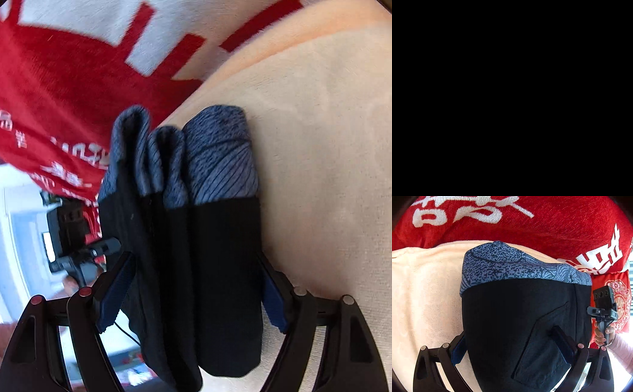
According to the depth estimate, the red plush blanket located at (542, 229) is 11 centimetres from the camera.
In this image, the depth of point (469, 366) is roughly 10 centimetres.
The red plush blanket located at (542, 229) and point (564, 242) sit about 6 centimetres from each other.
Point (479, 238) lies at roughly 11 centimetres from the camera.
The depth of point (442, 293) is 10 centimetres.
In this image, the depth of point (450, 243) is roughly 10 centimetres.
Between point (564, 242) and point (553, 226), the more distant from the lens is point (564, 242).
